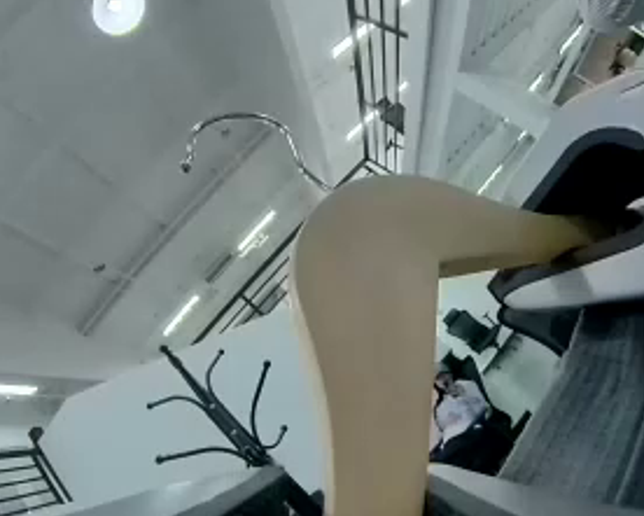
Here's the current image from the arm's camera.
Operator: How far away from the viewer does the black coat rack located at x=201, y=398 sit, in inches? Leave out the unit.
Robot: 35.2
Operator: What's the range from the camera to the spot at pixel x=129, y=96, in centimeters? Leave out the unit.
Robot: 419.0
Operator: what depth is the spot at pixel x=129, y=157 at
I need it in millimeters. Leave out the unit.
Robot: 4730
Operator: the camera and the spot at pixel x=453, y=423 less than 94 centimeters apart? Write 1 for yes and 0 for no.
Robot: 0
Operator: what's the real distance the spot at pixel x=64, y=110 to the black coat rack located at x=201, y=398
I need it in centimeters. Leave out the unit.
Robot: 447.0
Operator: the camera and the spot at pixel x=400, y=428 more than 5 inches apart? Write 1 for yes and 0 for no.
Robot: 0
